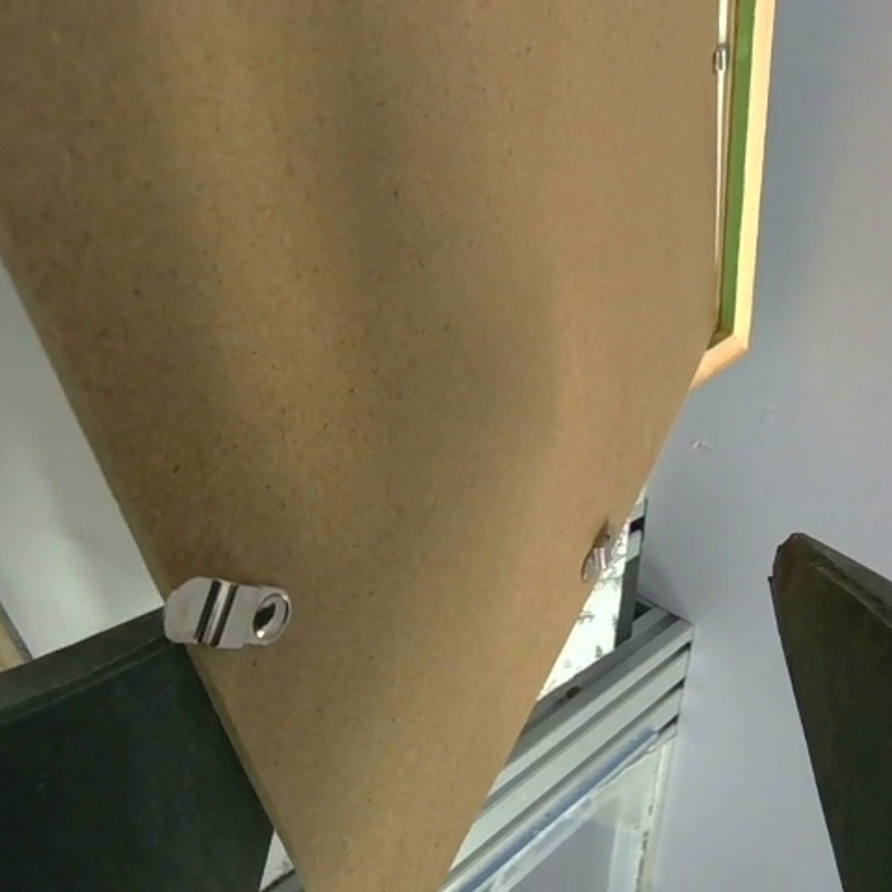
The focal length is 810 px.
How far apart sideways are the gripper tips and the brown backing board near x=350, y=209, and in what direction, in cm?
That's 2.6 cm left.

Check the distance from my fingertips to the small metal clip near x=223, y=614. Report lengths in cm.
Around 6.6 cm, I'd say.

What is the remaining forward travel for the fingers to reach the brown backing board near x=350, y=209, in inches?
Looks like 0.5 in.

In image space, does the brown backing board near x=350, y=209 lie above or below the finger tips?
In the 2D image, the brown backing board near x=350, y=209 is above the finger tips.

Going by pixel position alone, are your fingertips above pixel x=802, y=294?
No.

